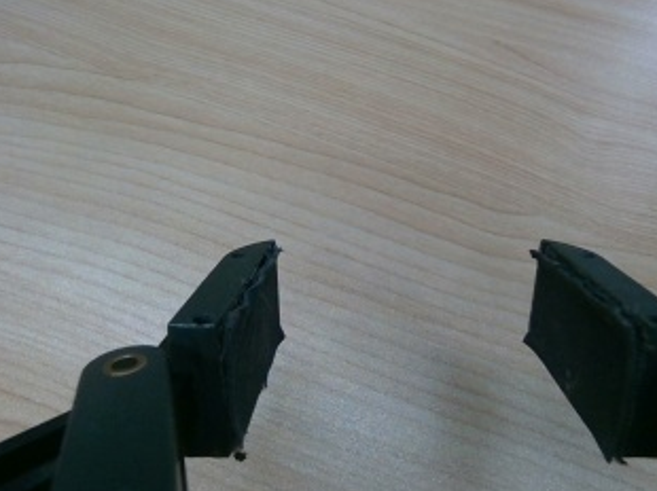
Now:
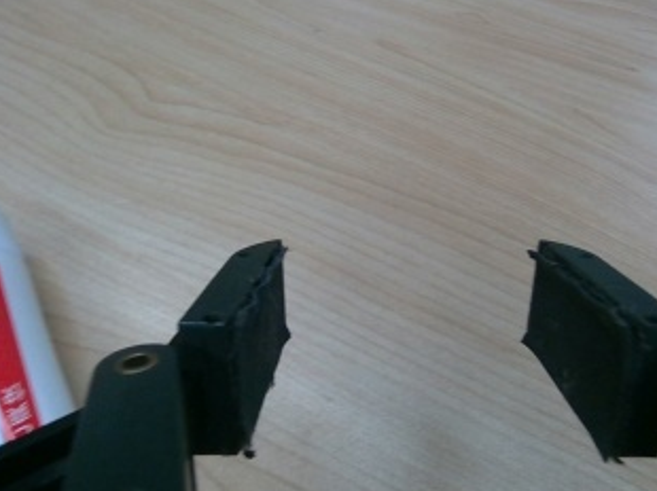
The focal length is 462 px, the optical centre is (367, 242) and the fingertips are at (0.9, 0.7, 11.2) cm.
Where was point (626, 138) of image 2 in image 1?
[553, 68]
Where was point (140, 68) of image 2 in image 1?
out of view
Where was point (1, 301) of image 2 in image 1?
out of view
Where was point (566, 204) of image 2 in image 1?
[487, 143]
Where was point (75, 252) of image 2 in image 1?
out of view
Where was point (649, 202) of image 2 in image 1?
[579, 134]
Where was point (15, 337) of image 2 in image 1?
out of view
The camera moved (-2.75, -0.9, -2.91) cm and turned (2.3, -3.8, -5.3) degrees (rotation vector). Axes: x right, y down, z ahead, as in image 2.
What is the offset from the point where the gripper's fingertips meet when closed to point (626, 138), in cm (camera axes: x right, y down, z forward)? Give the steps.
Match in image 1: (553, 68)
Lens distortion: small
With the camera's turn undone = (553, 68) rotated by (-2.3, 3.8, 5.3) degrees = (602, 103)
Disparity in y = 103 − 138 = -35 px
Pixels from centre = 103 − 242 = -139 px
Depth = (focal length × move down − pixels from centre × move ahead) / disparity = (462 × (-0.9) − (-139) × (-2.91)) / (-35) = (-415.8 − 404.49) / (-35) = -820.29 / (-35) = 23.4 cm
Right of the camera = (x − centre x) × depth / focal length = (626 − 367) × 23.4 / 462 = 13.1 cm
Down from the camera = (y − centre y) × depth / focal length = (138 − 242) × 23.4 / 462 = -5.3 cm
From the fingertips = (right, down, depth) − fingertips = (13.1, -5.3, 23.4) − (0.9, 0.7, 11.2) = (12.2, -6.0, 12.2) cm
Would closing now pinch that exact spot? no
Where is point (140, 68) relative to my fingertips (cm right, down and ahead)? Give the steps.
Match in image 1: out of view, so can't triangulate
Depth by eye ≈ 23.8 cm
Right of the camera ≈ -11.8 cm
Down from the camera ≈ -9.1 cm
From the fingertips = (right, down, depth) − fingertips = (-11.8, -9.1, 23.8) − (0.9, 0.7, 11.2) = (-12.7, -9.8, 12.6) cm
Would closing now pinch that exact spot? no
